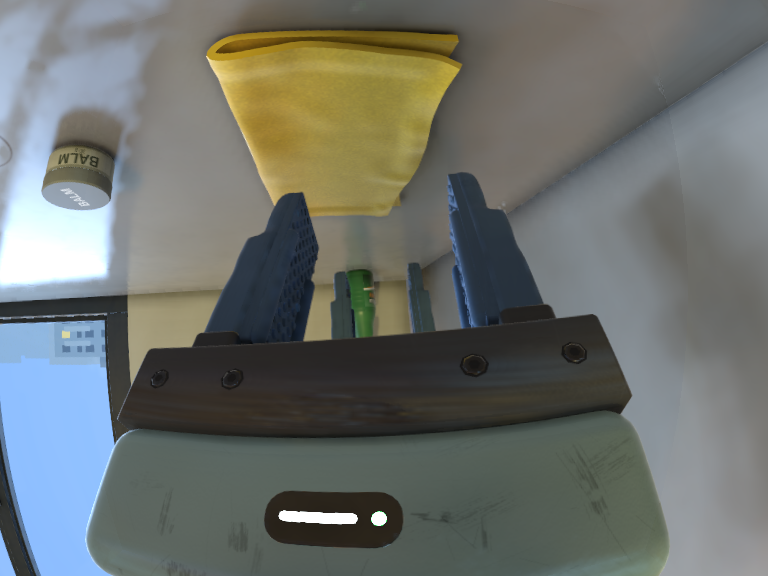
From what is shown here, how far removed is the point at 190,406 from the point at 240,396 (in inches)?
0.41

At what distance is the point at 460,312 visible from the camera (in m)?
0.118

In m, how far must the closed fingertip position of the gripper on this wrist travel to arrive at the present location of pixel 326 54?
0.085

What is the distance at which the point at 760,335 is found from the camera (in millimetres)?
159

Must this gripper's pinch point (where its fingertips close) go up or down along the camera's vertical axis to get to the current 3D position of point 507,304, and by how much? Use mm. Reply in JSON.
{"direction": "down", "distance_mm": 34}

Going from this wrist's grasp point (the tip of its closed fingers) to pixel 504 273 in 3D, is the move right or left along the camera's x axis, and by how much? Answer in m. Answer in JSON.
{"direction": "right", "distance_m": 0.031}

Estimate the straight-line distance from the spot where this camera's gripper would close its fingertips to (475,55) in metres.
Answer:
0.112

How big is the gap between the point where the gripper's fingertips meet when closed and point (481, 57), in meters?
0.115

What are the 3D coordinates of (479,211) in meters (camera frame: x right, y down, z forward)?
(0.029, -0.023, 0.114)

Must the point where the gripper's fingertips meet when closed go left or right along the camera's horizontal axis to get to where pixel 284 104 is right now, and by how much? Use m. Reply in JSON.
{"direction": "left", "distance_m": 0.055}

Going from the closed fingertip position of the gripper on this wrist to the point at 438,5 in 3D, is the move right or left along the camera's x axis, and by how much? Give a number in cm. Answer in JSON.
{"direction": "right", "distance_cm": 2.7}

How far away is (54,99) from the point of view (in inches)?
5.81

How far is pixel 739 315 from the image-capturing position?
176 millimetres

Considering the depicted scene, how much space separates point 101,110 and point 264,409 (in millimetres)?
228

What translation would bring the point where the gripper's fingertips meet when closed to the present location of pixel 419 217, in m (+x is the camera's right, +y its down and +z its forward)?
(0.045, -0.055, 0.309)

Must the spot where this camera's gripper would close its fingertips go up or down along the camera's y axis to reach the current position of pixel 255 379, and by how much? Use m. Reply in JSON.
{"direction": "down", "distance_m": 0.046}

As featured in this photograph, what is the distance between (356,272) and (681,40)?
0.645m

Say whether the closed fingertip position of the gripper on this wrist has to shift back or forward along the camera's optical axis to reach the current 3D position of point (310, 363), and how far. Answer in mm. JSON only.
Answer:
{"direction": "back", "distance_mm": 84}

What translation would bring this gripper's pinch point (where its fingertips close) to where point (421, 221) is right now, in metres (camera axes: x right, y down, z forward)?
(0.049, -0.053, 0.326)

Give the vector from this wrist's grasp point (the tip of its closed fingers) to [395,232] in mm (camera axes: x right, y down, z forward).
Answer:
(17, -45, 366)
